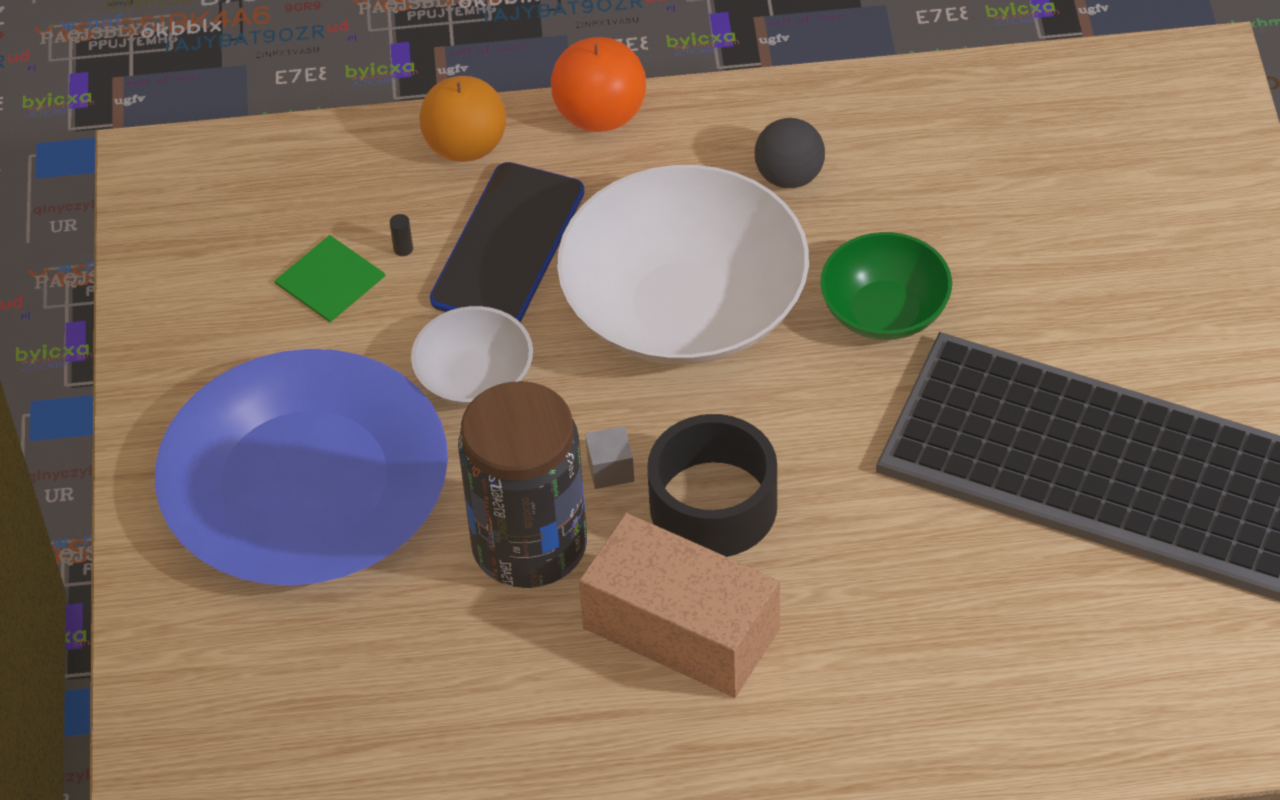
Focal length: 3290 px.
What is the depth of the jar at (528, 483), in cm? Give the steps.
Real span ≈ 8.0 cm
Edge pixels: (464, 491), (581, 477)
Span in the image = sqrt((581 - 464)^2 + (491 - 477)^2) = 118 px
Depth = focal length * real span / span in the image = 3290 * 8.0 / 118 = 223.1 cm
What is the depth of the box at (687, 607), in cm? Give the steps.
Real span ≈ 13.3 cm
Edge pixels: (591, 563), (768, 644)
Span in the image = sqrt((768 - 591)^2 + (644 - 563)^2) = 195 px
Depth = focal length * real span / span in the image = 3290 * 13.3 / 195 = 224.4 cm
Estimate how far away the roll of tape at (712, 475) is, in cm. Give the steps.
Real span ≈ 9.9 cm
Edge pixels: (712, 414), (712, 550)
Span in the image = 550 - 414 = 136 px
Depth = focal length * real span / span in the image = 3290 * 9.9 / 136 = 239.5 cm
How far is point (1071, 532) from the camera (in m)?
2.304
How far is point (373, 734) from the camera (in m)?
2.229
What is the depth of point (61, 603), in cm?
305.0
